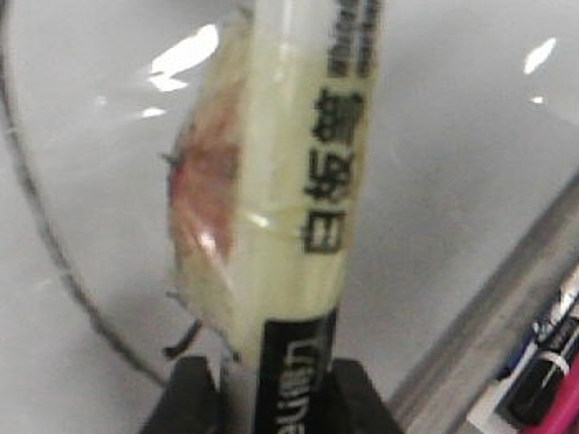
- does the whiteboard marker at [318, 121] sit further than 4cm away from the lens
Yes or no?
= yes
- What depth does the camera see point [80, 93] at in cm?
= 16.1
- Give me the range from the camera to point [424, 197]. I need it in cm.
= 22.9
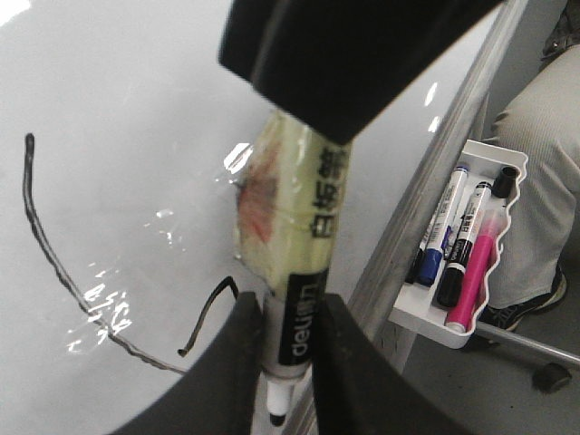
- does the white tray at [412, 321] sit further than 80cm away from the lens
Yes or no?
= no
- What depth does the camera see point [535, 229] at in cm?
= 82.5
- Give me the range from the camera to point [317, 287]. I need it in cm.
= 9.2
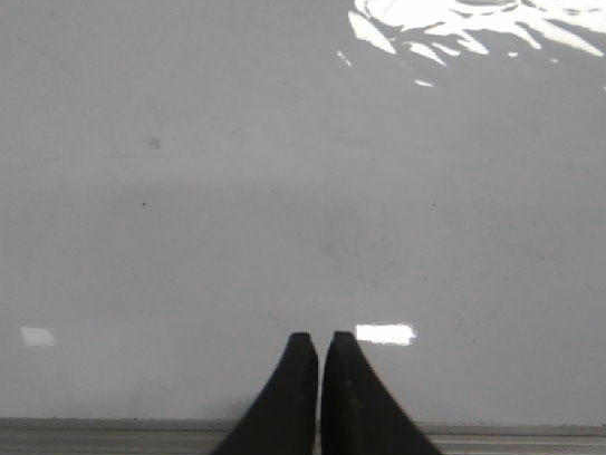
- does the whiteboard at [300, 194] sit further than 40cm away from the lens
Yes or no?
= no
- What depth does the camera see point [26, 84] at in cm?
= 16.0
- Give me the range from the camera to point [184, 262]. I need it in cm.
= 15.4
